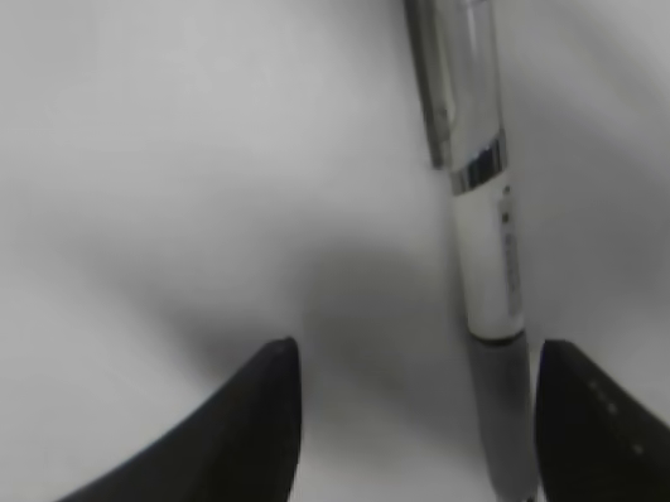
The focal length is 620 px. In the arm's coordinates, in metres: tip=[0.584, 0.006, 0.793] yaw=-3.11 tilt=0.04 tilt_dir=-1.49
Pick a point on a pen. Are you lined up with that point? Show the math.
Pen: pixel (486, 268)
Spot straight below the gripper: (414, 349)
Offset right in the image: about 0.014 m
Offset up in the image: about 0.023 m
Image right, in the arm's axes = (cos(yaw), sin(yaw)) = (cos(-3.11), sin(-3.11)) = (-1.000, -0.032)
Image up, in the arm's axes = (-sin(yaw), cos(yaw)) = (0.032, -1.000)
Move = offset right * image right + offset up * image up = 0.014 * (-1.000, -0.032) + 0.023 * (0.032, -1.000) = (-0.013, -0.023) m
New position = tip + move = (0.584, 0.006) + (-0.013, -0.023) = (0.571, -0.017) m
Length of the move = sqrt((-0.013)^2 + (-0.023)^2) = 0.026 m
Lined up (within 0.02 m)? 0.026 >= 0.02, so no
